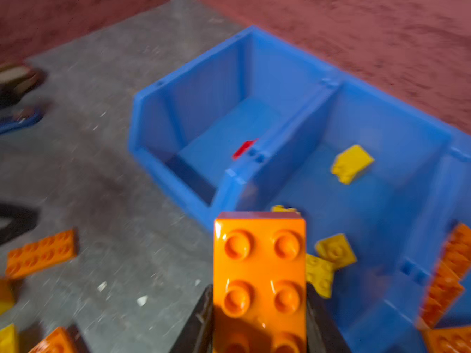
[request] In this image, is the yellow lego @ x=354, y=159 narrower than 8cm? (yes/no)
[reply] Yes.
[request] The length of the yellow lego @ x=354, y=159 is what? Round it. Reply in plain English.
[reply] Probably 5cm.
[request] In this image, which is closer: the orange brick @ x=259, y=240 or the yellow brick @ x=334, y=250? Reply in plain English.
[reply] Looks like the orange brick.
